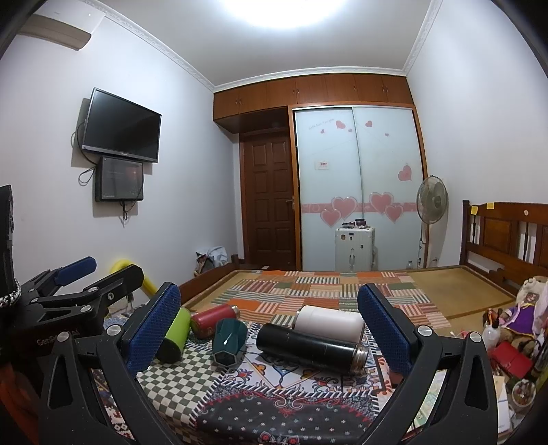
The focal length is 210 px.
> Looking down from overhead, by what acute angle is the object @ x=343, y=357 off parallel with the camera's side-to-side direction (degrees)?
33
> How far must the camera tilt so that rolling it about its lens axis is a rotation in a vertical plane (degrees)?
3
